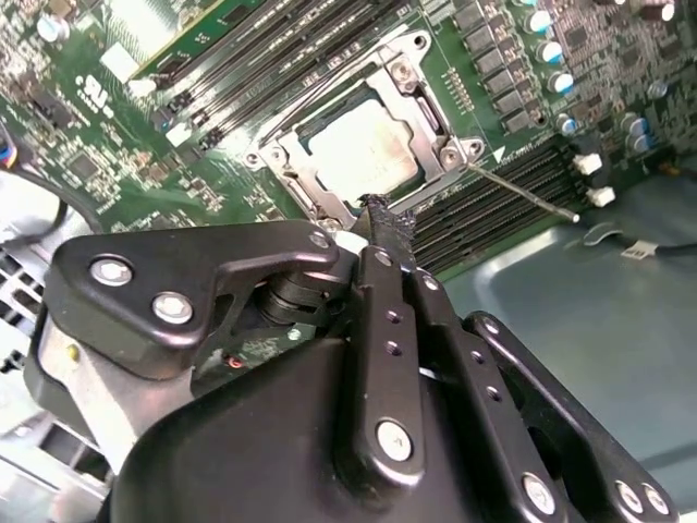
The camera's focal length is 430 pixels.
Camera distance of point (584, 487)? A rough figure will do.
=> 82 millimeters
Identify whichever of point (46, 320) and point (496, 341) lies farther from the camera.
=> point (496, 341)
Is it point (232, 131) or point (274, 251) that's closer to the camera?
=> point (274, 251)
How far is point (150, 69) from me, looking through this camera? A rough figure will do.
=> 166 millimeters
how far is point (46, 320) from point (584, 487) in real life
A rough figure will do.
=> 102 millimeters
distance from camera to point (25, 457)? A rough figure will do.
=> 214 millimeters
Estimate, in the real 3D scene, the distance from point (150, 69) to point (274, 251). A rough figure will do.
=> 115 millimeters
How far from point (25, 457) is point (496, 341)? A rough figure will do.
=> 237 millimeters
